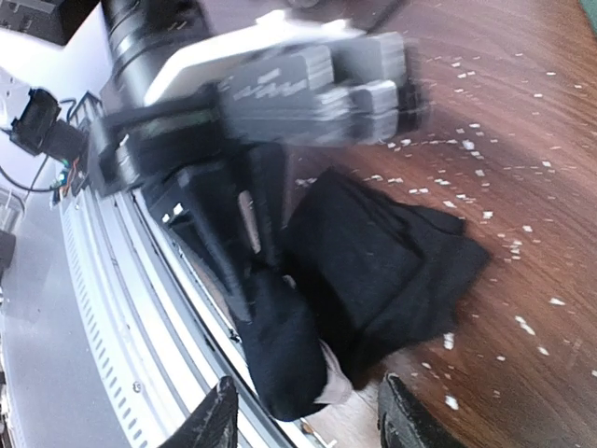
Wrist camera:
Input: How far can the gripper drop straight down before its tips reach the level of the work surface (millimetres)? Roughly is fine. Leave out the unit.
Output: 74
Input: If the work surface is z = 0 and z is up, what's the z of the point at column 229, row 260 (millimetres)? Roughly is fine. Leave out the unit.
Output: 67
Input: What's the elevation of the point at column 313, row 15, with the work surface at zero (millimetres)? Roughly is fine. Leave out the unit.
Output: 0
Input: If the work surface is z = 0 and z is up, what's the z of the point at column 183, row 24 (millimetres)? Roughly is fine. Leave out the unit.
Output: 120
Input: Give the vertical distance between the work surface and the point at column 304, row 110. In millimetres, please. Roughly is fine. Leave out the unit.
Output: 122
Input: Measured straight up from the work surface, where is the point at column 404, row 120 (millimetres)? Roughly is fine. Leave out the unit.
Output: 111
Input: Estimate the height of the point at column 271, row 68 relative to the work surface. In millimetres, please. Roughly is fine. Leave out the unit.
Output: 127
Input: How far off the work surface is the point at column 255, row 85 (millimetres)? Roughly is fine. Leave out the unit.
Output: 123
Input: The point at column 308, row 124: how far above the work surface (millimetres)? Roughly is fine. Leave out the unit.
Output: 120
